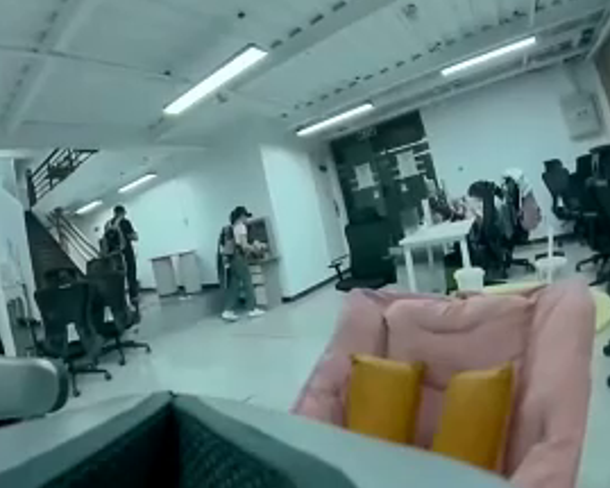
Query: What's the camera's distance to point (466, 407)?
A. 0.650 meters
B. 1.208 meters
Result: A
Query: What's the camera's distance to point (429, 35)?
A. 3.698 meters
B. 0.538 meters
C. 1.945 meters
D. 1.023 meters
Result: A
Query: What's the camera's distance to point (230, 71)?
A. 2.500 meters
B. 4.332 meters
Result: A
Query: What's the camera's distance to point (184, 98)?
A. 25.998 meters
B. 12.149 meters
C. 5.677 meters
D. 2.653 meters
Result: D
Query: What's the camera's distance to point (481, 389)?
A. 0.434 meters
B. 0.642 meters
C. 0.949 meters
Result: B
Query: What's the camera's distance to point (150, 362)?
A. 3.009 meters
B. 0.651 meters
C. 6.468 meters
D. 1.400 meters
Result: A
